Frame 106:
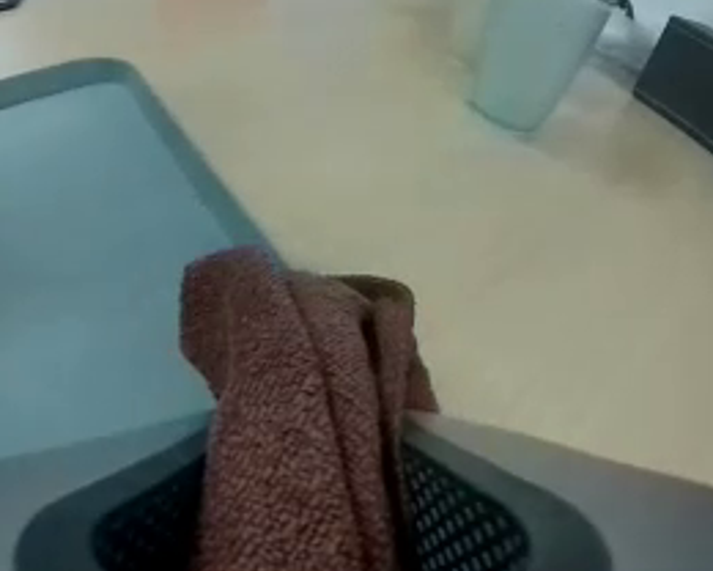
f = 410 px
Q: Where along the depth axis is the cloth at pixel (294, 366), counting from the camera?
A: 8.7 cm
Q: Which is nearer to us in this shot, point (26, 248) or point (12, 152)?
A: Point (26, 248)
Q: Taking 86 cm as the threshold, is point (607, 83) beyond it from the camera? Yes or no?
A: No
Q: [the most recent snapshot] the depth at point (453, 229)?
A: 19.6 cm
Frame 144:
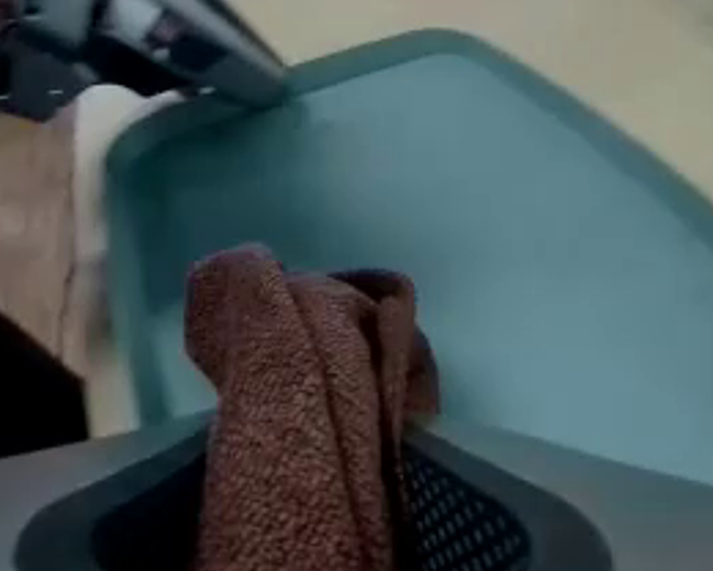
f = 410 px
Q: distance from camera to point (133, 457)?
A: 7.7 cm
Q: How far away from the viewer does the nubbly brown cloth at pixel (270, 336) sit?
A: 9.6 cm
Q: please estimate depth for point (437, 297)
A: 15.9 cm
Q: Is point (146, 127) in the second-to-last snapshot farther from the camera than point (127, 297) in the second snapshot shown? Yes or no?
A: Yes
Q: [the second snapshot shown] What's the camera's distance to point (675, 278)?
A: 15.4 cm
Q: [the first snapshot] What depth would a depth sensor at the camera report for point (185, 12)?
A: 32.1 cm
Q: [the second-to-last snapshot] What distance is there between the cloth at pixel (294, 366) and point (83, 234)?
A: 12.7 cm
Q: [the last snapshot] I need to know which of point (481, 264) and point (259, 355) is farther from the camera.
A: Point (481, 264)
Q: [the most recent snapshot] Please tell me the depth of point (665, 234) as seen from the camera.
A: 16.5 cm
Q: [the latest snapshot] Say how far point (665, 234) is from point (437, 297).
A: 11.2 cm
